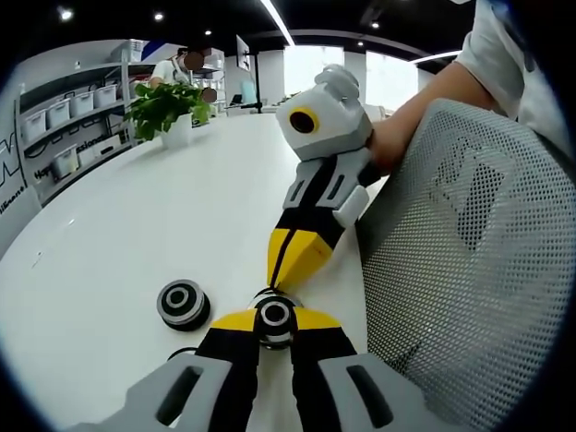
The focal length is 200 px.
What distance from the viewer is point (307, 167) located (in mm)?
183

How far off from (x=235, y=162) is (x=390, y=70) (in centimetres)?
581.3

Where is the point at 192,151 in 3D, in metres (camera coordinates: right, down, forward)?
(-0.306, -0.209, 0.554)

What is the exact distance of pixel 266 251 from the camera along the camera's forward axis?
194mm

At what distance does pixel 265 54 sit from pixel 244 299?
5.993 m

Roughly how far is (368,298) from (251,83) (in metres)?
2.150

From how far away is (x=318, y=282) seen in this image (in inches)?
6.36

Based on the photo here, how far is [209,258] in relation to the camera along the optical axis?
0.599ft

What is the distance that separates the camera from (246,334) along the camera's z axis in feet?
0.252

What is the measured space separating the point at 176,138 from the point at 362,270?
0.765 metres

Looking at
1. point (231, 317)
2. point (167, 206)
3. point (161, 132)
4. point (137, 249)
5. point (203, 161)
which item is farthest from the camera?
point (161, 132)

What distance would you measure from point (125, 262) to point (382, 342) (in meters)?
0.270

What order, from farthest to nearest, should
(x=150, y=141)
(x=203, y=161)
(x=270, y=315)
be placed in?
(x=150, y=141) → (x=203, y=161) → (x=270, y=315)

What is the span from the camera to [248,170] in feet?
1.249

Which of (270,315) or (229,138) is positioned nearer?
(270,315)

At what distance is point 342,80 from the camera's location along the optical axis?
0.435 ft

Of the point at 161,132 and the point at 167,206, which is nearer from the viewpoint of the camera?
the point at 167,206

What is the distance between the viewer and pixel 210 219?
0.789 feet

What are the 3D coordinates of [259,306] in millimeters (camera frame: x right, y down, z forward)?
(-19, 62, 124)

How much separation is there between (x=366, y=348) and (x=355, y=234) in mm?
132

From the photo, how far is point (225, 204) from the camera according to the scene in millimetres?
270

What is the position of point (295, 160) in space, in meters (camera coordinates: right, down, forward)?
(0.018, -0.125, 0.425)

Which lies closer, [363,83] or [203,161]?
[203,161]
